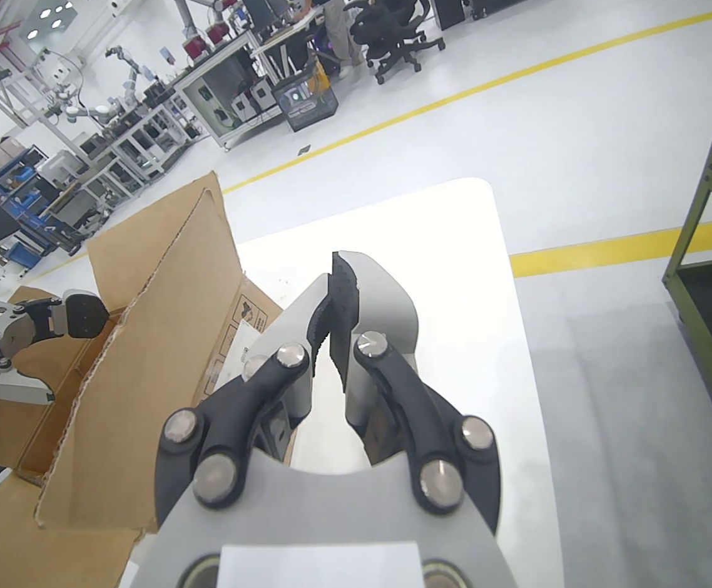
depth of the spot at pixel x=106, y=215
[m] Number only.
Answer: 3.96
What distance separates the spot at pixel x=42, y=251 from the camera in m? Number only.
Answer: 3.88
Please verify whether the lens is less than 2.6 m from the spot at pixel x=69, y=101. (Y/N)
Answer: N
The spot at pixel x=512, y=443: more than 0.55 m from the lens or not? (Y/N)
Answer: N
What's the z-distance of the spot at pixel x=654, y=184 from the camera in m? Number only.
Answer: 0.98
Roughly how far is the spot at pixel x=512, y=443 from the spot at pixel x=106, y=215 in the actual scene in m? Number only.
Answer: 5.43
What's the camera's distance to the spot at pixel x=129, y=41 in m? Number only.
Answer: 3.76
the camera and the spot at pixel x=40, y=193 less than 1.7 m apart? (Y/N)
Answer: N
